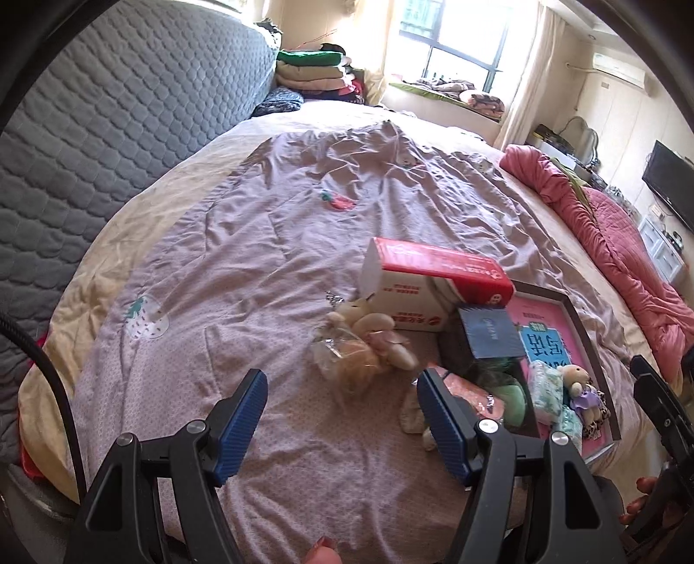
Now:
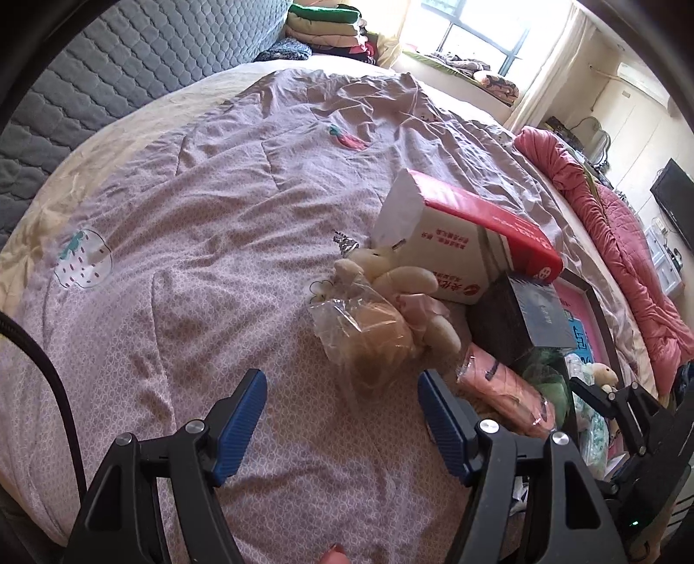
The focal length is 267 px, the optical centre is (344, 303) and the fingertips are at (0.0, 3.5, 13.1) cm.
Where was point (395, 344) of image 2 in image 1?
[365, 364]
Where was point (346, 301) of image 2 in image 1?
[334, 340]
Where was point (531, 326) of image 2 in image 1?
[476, 344]
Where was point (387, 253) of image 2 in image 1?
[362, 304]
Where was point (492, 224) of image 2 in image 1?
[439, 272]
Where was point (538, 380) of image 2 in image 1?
[493, 384]
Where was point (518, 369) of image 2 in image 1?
[471, 377]
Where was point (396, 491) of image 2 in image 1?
[376, 464]
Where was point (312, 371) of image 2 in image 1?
[316, 386]
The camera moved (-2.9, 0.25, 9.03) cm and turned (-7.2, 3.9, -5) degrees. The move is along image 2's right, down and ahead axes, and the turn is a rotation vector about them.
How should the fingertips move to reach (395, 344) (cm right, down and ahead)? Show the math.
In image 1: (365, 364)
Lens distortion: small
With the camera's turn undone = (365, 364) rotated by (7.2, -3.9, 5) degrees = (343, 330)
Parallax in x = 343 - 395 = -52 px
Pixels from centre = 343 - 344 = -1 px
Depth = (focal length * move right - pixels from centre * move ahead) / parallax = (267 * (-2.9) - (-1) * 9.03) / (-52) = (-774.3 - (-9.03)) / (-52) = -765.27 / (-52) = 14.7 cm
Right of the camera = (x - centre x) * depth / focal length = (395 - 344) * 14.7 / 267 = 2.8 cm
Down from the camera = (y - centre y) * depth / focal length = (344 - 303) * 14.7 / 267 = 2.3 cm
Offset = (right, down, depth) - fingertips = (2.8, 2.3, 14.7) - (0.0, 3.5, 13.1) = (2.8, -1.2, 1.6) cm
Would closing now pinch that exact spot? no
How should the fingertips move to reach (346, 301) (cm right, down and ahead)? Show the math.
In image 1: (334, 340)
Lens distortion: small
With the camera's turn undone = (334, 340) rotated by (7.2, -3.9, 5) degrees = (314, 305)
Parallax in x = 314 - 346 = -32 px
Pixels from centre = 314 - 344 = -30 px
Depth = (focal length * move right - pixels from centre * move ahead) / parallax = (267 * (-2.9) - (-30) * 9.03) / (-32) = (-774.3 - (-270.9)) / (-32) = -503.4 / (-32) = 15.7 cm
Right of the camera = (x - centre x) * depth / focal length = (346 - 344) * 15.7 / 267 = 0.1 cm
Down from the camera = (y - centre y) * depth / focal length = (301 - 303) * 15.7 / 267 = -0.1 cm
Offset = (right, down, depth) - fingertips = (0.1, -0.1, 15.7) - (0.0, 3.5, 13.1) = (0.1, -3.6, 2.6) cm
Would closing now pinch that exact spot? no
